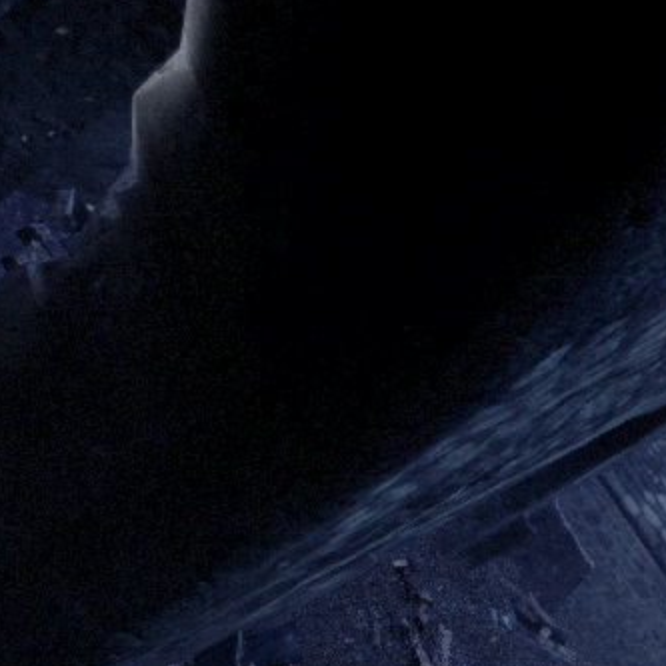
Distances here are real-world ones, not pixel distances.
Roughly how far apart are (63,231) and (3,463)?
14.6ft

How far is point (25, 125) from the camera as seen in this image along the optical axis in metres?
3.55

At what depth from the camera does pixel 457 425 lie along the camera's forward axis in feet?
3.53

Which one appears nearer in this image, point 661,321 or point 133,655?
point 661,321

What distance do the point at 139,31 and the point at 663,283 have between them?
127 inches

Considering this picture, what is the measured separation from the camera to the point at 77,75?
3.48 meters

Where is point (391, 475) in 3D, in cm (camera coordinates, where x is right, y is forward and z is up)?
(11, 117, -27)

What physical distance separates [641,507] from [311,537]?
1482 cm

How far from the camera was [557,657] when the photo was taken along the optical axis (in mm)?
10697

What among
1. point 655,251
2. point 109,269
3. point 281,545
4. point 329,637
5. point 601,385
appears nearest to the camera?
point 655,251

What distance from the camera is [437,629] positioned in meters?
6.49

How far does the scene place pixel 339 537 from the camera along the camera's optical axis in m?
1.64

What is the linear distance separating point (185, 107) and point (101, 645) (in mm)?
1145

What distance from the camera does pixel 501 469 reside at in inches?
103

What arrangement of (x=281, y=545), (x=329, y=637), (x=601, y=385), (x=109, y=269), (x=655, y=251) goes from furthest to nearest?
1. (x=329, y=637)
2. (x=601, y=385)
3. (x=109, y=269)
4. (x=281, y=545)
5. (x=655, y=251)

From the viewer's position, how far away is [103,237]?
57.8 inches

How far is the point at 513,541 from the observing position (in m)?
8.68

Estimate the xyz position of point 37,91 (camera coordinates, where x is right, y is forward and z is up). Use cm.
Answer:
(-155, 348, 126)

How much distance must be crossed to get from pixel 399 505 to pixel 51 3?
306cm

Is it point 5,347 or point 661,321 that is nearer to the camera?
point 661,321

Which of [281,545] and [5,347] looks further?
[5,347]

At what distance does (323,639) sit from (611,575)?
11839 millimetres

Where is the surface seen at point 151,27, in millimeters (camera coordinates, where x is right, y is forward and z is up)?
(-938, 3434, 1564)
